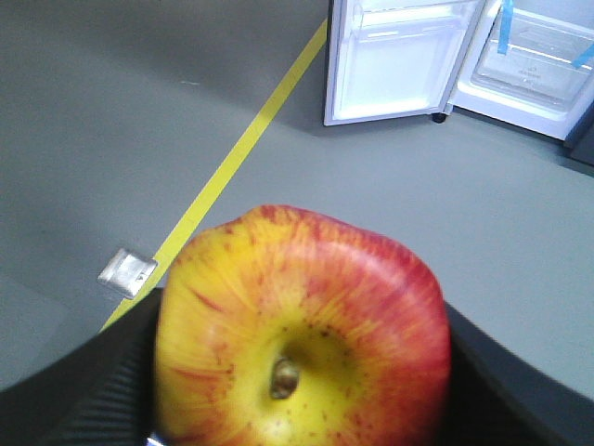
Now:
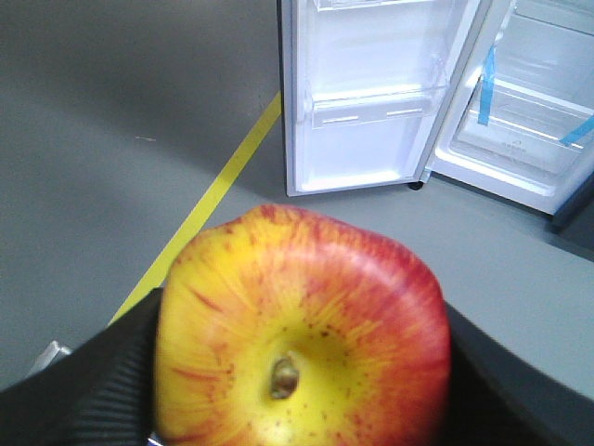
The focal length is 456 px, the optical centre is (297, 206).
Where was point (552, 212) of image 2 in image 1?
[563, 137]
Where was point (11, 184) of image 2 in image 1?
[70, 119]
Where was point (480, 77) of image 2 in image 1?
[500, 7]
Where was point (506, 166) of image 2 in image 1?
[522, 96]
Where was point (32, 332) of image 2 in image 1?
[103, 239]
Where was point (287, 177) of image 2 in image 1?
[326, 105]
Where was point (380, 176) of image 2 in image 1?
[408, 104]
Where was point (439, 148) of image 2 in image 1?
[461, 81]
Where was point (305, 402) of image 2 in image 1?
moved
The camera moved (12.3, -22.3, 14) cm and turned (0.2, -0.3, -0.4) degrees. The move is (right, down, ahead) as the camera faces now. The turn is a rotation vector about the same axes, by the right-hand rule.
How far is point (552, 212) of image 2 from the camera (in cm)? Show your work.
Same point in image 1: (563, 137)
Lens distortion: small
With the camera's turn undone = (563, 137) rotated by (-0.2, 0.3, 0.4) degrees = (567, 140)
Disparity in y = 140 - 212 = -72 px
Pixels from centre = 140 - 206 = -66 px
Depth = (focal length * move down - pixels from centre * move ahead) / disparity = (456 * (-22.3) - (-66) * 14) / (-72) = (-10168.8 - (-924)) / (-72) = -9244.8 / (-72) = 128.4 cm
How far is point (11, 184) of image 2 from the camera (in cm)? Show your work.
Same point in image 1: (70, 119)
Lens distortion: small
With the camera's turn undone = (70, 119) rotated by (-0.2, 0.3, 0.4) degrees = (74, 119)
Disparity in y = 119 - 184 = -65 px
Pixels from centre = 119 - 206 = -87 px
Depth = (focal length * move down - pixels from centre * move ahead) / disparity = (456 * (-22.3) - (-87) * 14) / (-65) = (-10168.8 - (-1218)) / (-65) = -8950.8 / (-65) = 137.7 cm
